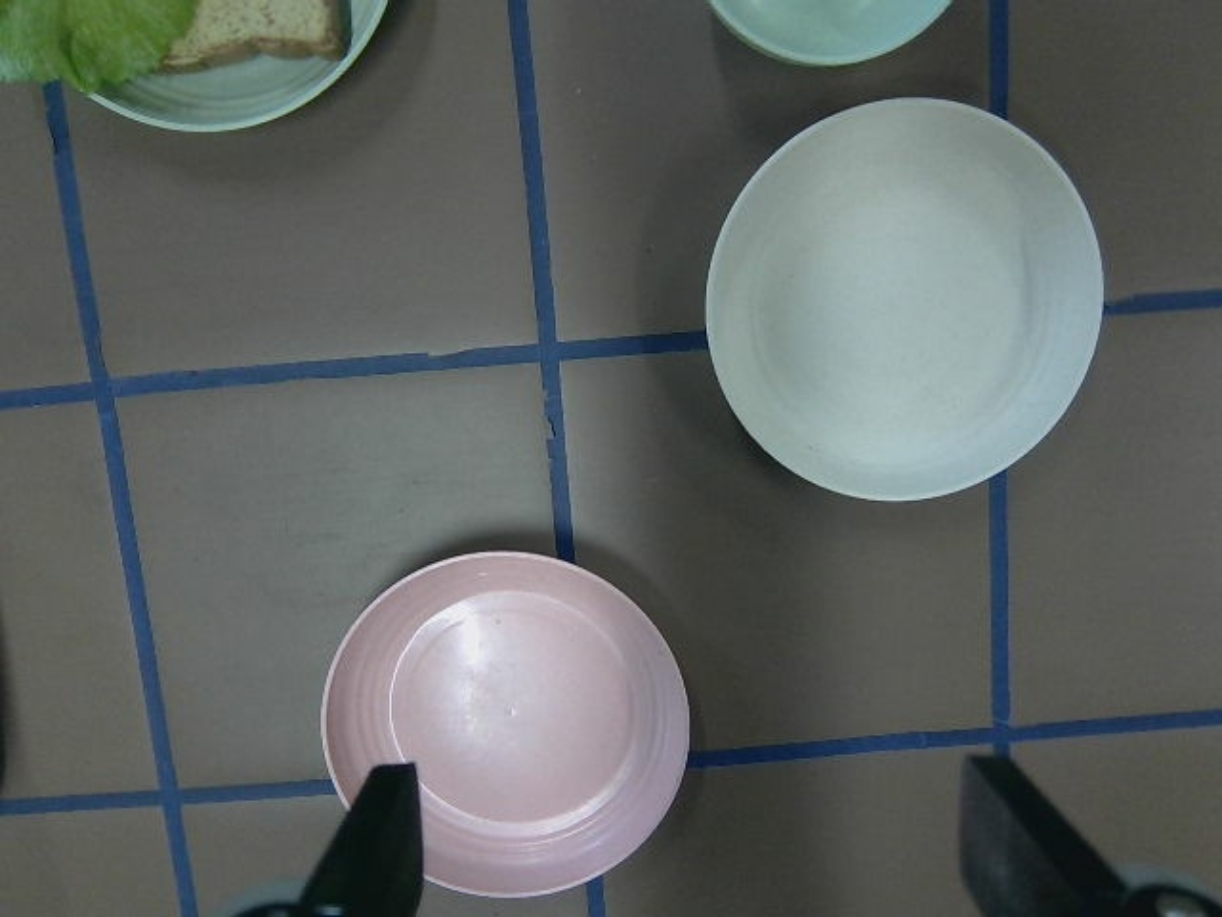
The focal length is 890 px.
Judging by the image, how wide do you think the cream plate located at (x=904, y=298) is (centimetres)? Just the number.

20.1

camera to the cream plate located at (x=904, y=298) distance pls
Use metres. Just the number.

0.471

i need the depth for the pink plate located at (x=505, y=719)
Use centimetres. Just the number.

51.2

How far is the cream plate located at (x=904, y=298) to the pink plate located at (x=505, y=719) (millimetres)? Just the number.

323

